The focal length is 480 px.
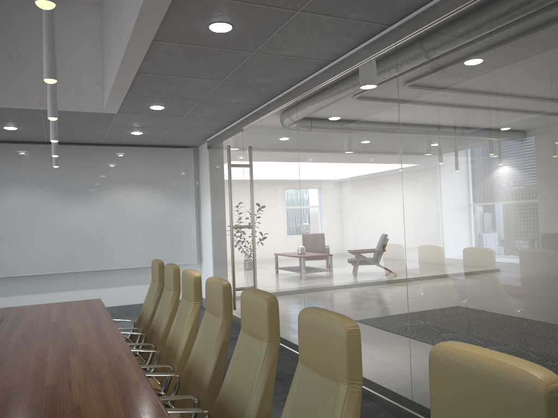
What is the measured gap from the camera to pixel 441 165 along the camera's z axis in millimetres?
3849

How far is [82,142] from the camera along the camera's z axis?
953 centimetres

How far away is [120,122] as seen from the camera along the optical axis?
783 cm

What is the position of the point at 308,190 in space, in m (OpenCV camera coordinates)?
(0.36, -0.22, 5.90)

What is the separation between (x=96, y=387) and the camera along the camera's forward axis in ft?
9.03

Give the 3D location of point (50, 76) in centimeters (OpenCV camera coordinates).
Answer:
(-125, -73, 266)

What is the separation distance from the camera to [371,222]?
4.72m

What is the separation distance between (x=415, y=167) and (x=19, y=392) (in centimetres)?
329

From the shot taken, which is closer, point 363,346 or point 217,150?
point 363,346

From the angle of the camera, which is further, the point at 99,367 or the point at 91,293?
the point at 91,293

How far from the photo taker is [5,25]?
642cm

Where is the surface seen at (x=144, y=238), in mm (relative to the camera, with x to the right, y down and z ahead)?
(-2770, 601, 9964)

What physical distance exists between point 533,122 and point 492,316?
1.36 meters

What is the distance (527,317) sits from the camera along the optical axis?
3171mm

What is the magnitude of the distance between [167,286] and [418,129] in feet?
9.50

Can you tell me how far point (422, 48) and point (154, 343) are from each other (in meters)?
3.74

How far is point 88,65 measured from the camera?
22.4ft

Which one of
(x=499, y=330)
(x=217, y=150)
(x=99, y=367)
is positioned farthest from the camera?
(x=217, y=150)

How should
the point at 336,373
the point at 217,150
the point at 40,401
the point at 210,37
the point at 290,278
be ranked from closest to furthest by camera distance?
the point at 336,373, the point at 40,401, the point at 210,37, the point at 290,278, the point at 217,150

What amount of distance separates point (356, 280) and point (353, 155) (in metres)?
1.29

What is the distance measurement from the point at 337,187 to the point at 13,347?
338 centimetres

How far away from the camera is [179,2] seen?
369 centimetres
